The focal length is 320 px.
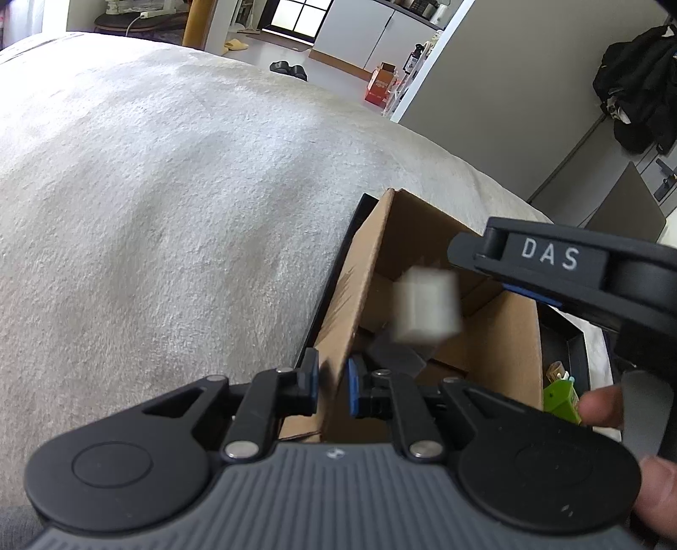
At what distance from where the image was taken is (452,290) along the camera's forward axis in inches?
11.41

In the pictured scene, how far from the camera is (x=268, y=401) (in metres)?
0.081

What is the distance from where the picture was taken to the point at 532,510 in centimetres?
3.6

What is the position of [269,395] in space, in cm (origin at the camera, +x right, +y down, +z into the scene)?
(-1.9, 3.3, 8.6)

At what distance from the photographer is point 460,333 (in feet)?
0.994

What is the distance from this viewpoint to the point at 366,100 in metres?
1.940

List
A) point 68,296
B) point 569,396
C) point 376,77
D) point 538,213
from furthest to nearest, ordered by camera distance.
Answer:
point 376,77 > point 538,213 > point 569,396 > point 68,296

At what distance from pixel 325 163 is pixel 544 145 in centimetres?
157.0

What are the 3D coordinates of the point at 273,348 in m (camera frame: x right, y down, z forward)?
(-0.046, 0.051, 0.233)

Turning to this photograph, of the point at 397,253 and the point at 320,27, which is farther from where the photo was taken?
the point at 320,27

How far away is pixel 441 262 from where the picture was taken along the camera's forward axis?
268 millimetres

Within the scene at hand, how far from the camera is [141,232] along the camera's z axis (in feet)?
0.792

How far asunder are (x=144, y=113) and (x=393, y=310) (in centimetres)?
42.8

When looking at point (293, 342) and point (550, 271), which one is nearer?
point (550, 271)

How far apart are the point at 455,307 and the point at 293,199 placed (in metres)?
0.210

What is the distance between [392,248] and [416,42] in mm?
2571

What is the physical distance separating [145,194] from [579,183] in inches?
70.47

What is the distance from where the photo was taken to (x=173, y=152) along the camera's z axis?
1.037 ft

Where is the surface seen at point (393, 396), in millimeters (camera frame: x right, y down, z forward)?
(17, 34, 87)

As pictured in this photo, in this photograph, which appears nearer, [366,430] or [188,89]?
[366,430]

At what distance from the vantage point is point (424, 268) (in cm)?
28.0

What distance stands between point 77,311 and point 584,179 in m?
1.873

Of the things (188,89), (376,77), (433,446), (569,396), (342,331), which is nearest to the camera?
(433,446)
